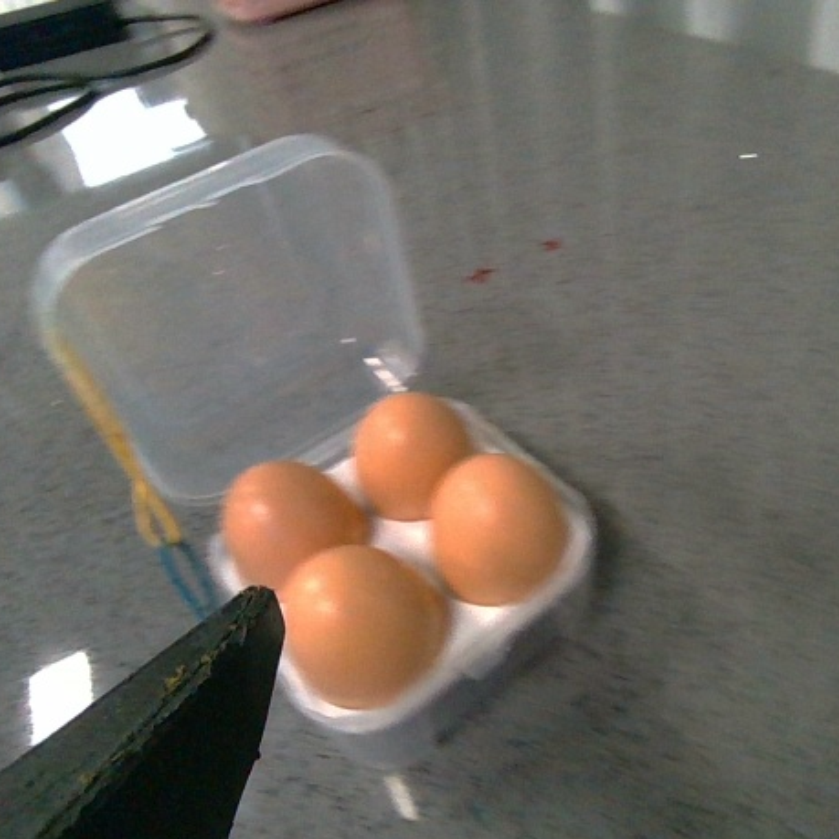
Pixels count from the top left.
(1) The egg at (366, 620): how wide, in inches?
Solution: Approximately 1.7 inches
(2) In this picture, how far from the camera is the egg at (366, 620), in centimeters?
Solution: Approximately 17.9 centimeters
